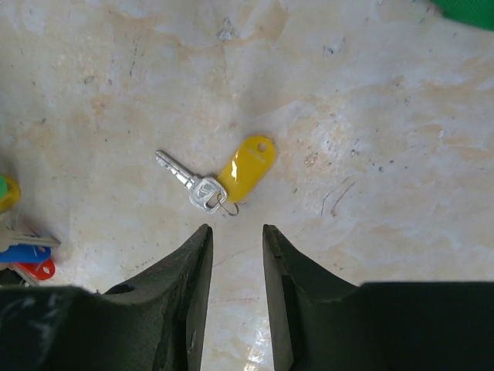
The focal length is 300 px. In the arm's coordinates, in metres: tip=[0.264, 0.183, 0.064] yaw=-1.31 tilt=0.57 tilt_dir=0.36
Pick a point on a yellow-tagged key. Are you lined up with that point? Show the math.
Yellow-tagged key: pixel (252, 160)
Going straight down, the gripper lands at: (245, 195)
Offset right in the image ≈ 0.005 m
Offset up in the image ≈ 0.023 m
Image right, in the arm's axes = (cos(yaw), sin(yaw)) = (cos(-1.31), sin(-1.31)) = (0.258, -0.966)
Image up, in the arm's axes = (-sin(yaw), cos(yaw)) = (0.966, 0.258)
Move = offset right × image right + offset up × image up = 0.005 × (0.258, -0.966) + 0.023 × (0.966, 0.258) = (0.024, 0.001) m
Target = tip + move = (0.264, 0.183) + (0.024, 0.001) = (0.288, 0.184) m
Length of the move = √(0.024² + 0.001²) = 0.024 m
Lined up (within 0.02 m)? 0.024 ≥ 0.02, so no
